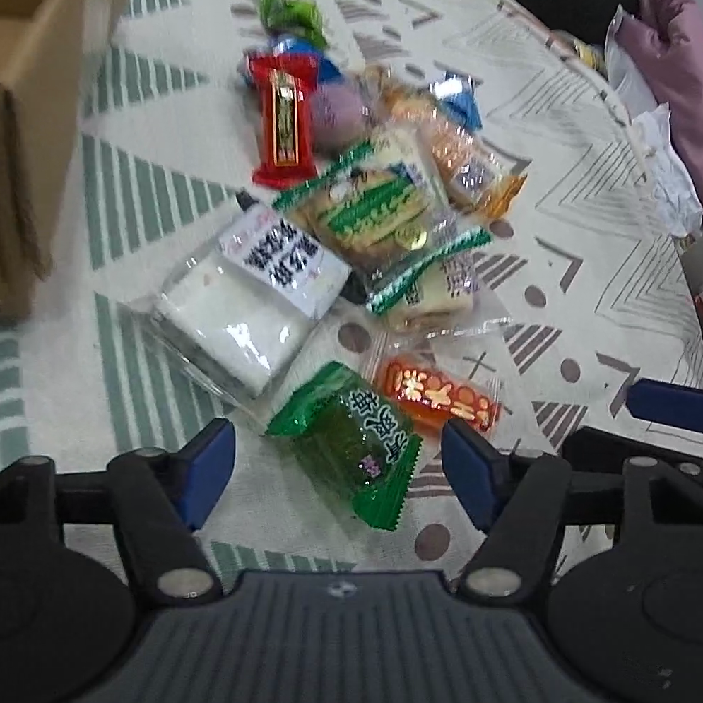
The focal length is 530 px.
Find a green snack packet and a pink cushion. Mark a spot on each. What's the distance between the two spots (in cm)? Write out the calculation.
Green snack packet: at (352, 438), depth: about 16.3 cm
Pink cushion: at (670, 43), depth: about 46.7 cm
Offset in the image plane: about 51.4 cm
Depth offset = 46.7 - 16.3 = 30.4 cm
Straight-line distance = sqrt(offset in the image plane^2 + depth offset^2) = sqrt(51.4^2 + 30.4^2) = 59.7 cm
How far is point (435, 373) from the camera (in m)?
0.206
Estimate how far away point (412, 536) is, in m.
0.184
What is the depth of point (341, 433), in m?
0.164
